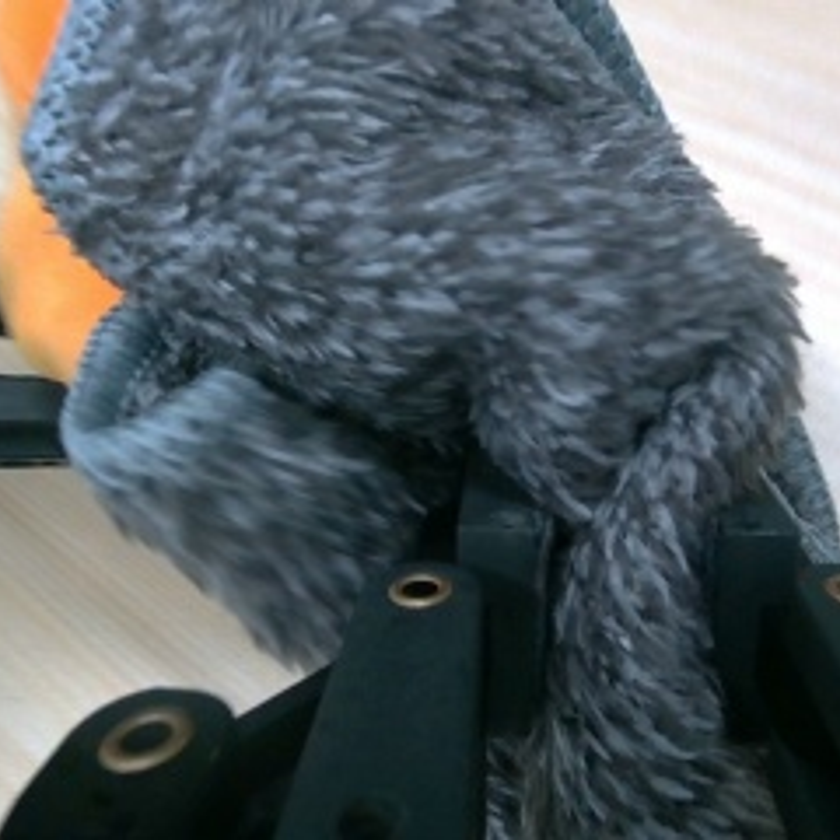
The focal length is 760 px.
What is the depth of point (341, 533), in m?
0.087
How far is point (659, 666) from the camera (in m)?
0.076
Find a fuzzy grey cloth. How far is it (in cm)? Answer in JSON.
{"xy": [379, 190], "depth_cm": 7.8}
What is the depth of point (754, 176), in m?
0.233
